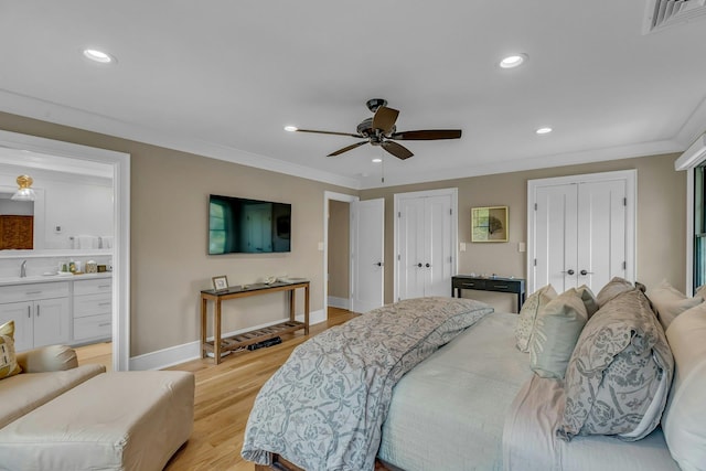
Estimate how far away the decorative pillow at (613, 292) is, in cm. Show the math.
Edge pixels: (597, 305), (633, 284)
Real size ≈ 24.7 cm
Apparent size = sqrt((633 - 597)^2 + (305 - 284)^2) = 42 px
Focal length ≈ 330 px
Depth = focal length * real size / apparent size = 330 * 24.7 / 42 = 194.1 cm
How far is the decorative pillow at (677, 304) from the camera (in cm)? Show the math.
Edge pixels: (663, 327), (701, 298)
Real size ≈ 23.0 cm
Apparent size = sqrt((701 - 663)^2 + (327 - 298)^2) = 48 px
Depth = focal length * real size / apparent size = 330 * 23.0 / 48 = 158.1 cm
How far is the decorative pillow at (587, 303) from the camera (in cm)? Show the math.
Edge pixels: (582, 285), (594, 314)
Real size ≈ 16.9 cm
Apparent size = sqrt((594 - 582)^2 + (314 - 285)^2) = 31 px
Depth = focal length * real size / apparent size = 330 * 16.9 / 31 = 179.9 cm
